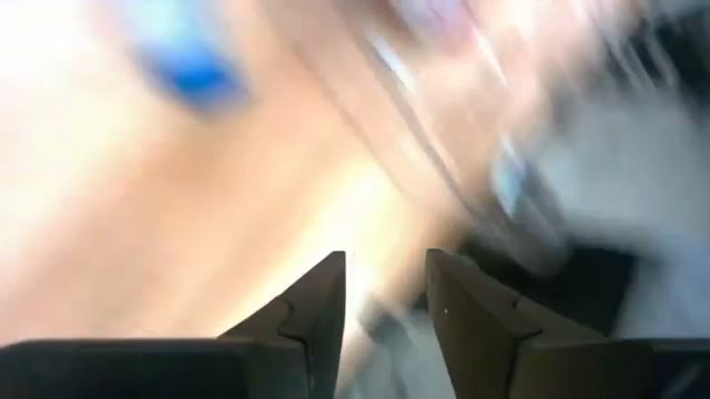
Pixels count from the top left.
Tell me: pixel column 438, row 64 or pixel column 84, row 166, which is nearer the camera?
Answer:
Of pixel column 438, row 64 and pixel column 84, row 166, the camera is closer to pixel column 84, row 166.
Tell me: pixel column 153, row 245 or pixel column 30, row 195, which is nearer the camera?
Answer:
Of pixel column 153, row 245 and pixel column 30, row 195, the camera is closer to pixel column 30, row 195.
Tell me: pixel column 164, row 147 or pixel column 598, row 39, which is nearer the camera?
Answer:
Of pixel column 164, row 147 and pixel column 598, row 39, the camera is closer to pixel column 164, row 147.
Depth to pixel column 82, row 130, please. Give it in millimeters.
Answer:
From the lens, pixel column 82, row 130 is about 174 millimeters away.
How far do you reckon pixel column 164, row 147 is from pixel column 84, row 166 (millimeters)?
Answer:
The 3D distance between pixel column 164, row 147 and pixel column 84, row 166 comes to 38 millimeters.
